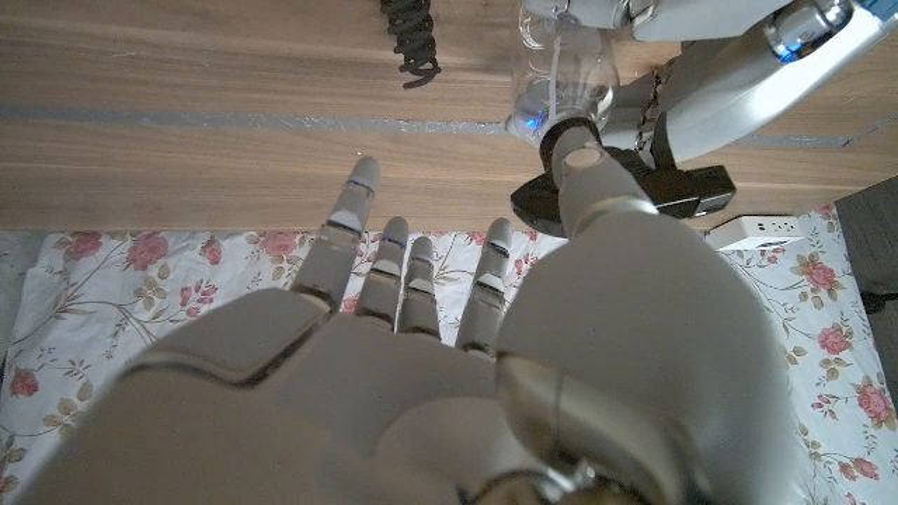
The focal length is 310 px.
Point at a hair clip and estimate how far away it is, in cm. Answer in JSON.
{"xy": [407, 34], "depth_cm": 21.1}
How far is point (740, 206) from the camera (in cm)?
59.1
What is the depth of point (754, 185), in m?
0.520
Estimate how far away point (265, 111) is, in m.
0.312
